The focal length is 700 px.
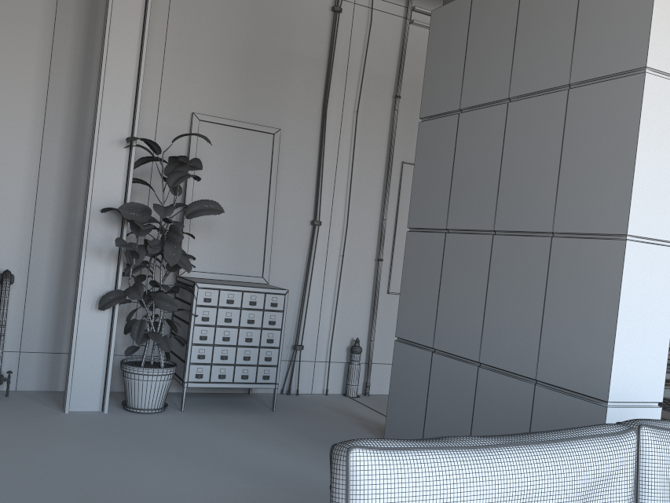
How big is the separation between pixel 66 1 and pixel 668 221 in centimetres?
473

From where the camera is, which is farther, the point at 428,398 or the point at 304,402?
the point at 304,402

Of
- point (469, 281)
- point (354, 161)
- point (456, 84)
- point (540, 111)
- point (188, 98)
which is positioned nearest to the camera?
point (540, 111)

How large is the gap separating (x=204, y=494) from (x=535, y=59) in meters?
3.11

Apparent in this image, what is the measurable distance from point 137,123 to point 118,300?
4.31 feet

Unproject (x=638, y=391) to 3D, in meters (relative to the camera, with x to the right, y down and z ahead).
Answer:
(1.52, 0.70, 3.47)

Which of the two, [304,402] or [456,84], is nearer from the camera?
[456,84]

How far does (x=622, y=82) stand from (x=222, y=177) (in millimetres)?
3594

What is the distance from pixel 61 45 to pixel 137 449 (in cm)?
327

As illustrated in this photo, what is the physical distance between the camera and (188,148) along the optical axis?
6065 millimetres

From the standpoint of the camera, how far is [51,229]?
5.62 meters

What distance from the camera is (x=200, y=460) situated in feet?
14.2

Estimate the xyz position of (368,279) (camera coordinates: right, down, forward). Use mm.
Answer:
(335, 277, 6900)

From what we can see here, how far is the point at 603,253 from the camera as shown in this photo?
3.50 meters

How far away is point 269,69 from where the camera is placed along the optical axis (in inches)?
250

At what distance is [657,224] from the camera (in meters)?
3.47

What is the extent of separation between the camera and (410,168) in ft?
23.1

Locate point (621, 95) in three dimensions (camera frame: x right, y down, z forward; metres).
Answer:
(1.44, -0.78, 3.50)

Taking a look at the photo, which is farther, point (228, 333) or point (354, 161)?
point (354, 161)

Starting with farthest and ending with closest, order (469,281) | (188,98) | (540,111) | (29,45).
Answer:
(188,98) > (29,45) > (469,281) > (540,111)

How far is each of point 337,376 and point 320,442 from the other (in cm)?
178

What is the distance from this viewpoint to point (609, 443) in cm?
206

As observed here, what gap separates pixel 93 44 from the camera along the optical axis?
5694 millimetres
